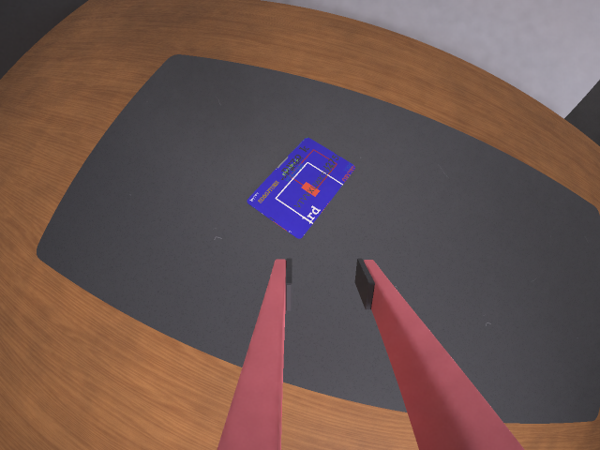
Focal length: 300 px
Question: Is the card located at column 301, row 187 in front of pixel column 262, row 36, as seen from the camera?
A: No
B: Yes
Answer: B

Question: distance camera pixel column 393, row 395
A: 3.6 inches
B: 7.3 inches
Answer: B

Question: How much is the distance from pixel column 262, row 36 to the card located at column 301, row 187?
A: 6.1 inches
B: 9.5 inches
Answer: B

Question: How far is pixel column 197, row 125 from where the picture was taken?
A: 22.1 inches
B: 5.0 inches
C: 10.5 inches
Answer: C

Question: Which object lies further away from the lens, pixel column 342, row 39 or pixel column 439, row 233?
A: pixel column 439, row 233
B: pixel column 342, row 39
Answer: B

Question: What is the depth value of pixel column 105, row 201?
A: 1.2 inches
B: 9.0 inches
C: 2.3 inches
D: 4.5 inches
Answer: B

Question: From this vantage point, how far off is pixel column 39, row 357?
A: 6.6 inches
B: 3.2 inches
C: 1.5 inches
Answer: A

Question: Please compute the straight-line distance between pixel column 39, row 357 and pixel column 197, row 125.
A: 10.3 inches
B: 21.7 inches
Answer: A

